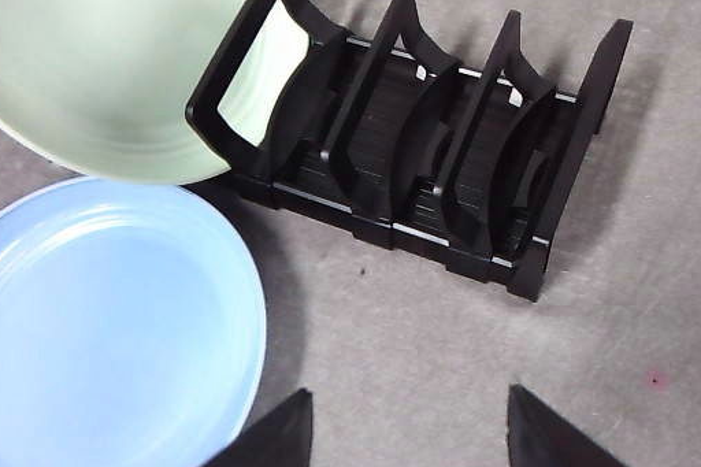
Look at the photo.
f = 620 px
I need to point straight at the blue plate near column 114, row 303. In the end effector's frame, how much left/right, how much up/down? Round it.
In the gripper's frame, pointing the fingers straight at the blue plate near column 114, row 303 calls for a shift of 6 in to the left and 3 in down.

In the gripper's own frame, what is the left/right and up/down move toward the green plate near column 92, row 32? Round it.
Shift 6 in to the left and 3 in up.

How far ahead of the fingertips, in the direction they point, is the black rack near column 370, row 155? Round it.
The black rack is 9 in ahead.

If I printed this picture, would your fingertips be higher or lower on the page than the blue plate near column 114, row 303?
In the picture, the fingertips appear lower than the blue plate near column 114, row 303.

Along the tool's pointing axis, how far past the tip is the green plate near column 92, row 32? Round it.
I'd say 9 in.

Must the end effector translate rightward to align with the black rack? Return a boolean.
False

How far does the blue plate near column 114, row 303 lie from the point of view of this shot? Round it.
It's about 14 in away.

